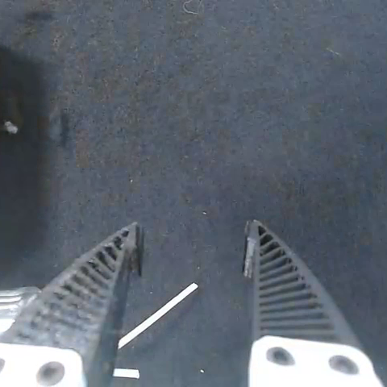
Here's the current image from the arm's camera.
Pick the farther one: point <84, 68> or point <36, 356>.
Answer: Point <84, 68>.
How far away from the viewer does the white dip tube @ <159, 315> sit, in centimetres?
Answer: 19.1 cm.
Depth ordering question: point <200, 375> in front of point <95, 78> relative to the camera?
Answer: Yes.
